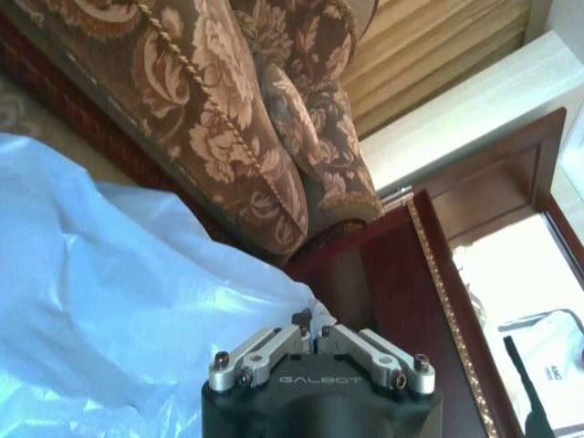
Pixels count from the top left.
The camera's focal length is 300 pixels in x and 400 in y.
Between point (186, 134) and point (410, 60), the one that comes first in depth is point (186, 134).
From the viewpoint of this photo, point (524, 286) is 2.56 metres away.
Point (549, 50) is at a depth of 2.29 metres.
